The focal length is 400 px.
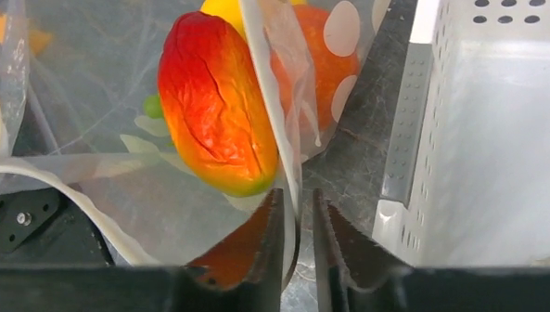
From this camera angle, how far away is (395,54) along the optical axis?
286 mm

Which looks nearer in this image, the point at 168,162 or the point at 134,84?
the point at 168,162

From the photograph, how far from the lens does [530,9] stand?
224 millimetres

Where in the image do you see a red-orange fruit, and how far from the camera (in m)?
(213, 102), 0.184 m

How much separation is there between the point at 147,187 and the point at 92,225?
0.186 feet

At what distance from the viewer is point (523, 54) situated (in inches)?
9.73

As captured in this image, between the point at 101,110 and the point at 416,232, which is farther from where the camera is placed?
the point at 101,110

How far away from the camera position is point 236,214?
0.295 m

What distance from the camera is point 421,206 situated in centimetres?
21.7

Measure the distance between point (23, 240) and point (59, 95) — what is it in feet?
0.470

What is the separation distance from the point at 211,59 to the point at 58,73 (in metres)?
0.302

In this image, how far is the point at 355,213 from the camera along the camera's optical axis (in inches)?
10.32

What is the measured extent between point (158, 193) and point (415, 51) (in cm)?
22.8

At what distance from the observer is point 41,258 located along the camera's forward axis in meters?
0.348

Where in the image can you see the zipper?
[264,46]

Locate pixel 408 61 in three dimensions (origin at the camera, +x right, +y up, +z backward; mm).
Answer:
(65, 46, -190)

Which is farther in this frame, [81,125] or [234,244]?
[81,125]

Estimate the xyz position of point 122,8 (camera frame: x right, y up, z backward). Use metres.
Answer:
(-0.155, 0.152, -0.421)

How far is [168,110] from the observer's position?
0.656 feet
